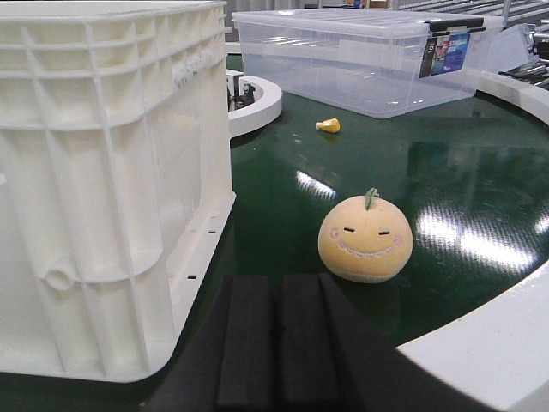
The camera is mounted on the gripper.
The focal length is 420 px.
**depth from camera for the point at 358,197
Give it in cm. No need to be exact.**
37 centimetres.

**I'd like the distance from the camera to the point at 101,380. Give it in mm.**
Depth: 275 millimetres.

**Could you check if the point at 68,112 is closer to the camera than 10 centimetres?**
No.

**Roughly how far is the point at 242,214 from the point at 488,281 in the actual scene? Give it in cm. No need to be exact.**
That's roughly 26 centimetres.

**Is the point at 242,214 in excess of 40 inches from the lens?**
No.

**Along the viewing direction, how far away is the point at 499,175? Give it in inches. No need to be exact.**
It's roughly 23 inches from the lens.

